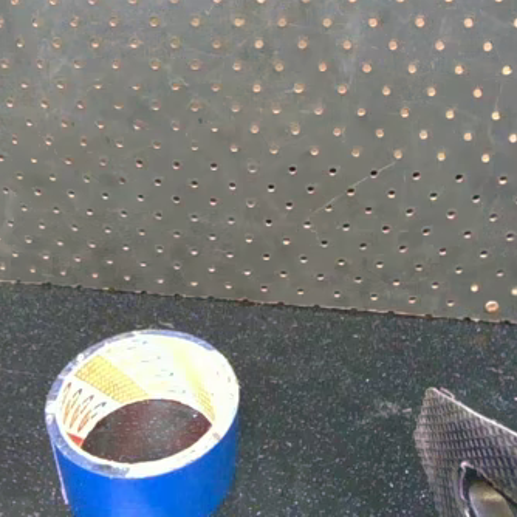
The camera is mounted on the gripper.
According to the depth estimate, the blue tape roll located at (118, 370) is 26.7 centimeters from the camera.
